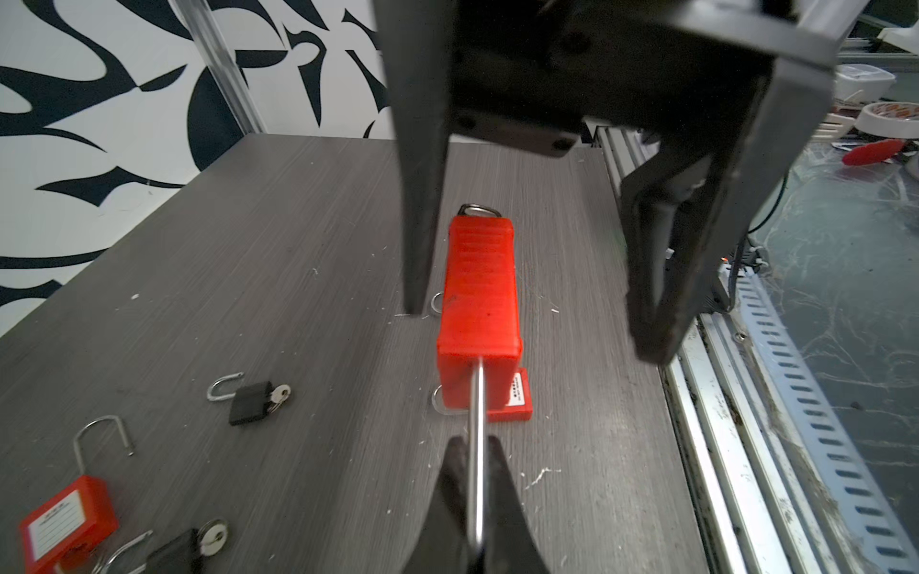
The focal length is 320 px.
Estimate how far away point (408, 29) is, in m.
0.069
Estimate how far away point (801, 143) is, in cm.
7.7
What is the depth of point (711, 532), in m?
0.238
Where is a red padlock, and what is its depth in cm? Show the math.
Pixel: (480, 324)
Edge pixels: (442, 306), (517, 308)
Span in pixels = √((517 - 442)² + (308 - 306)²) = 75 px
True span ≈ 1.9 cm
Depth = focal length · true span / span in pixels = 320 · 1.9 / 75 = 8.1 cm
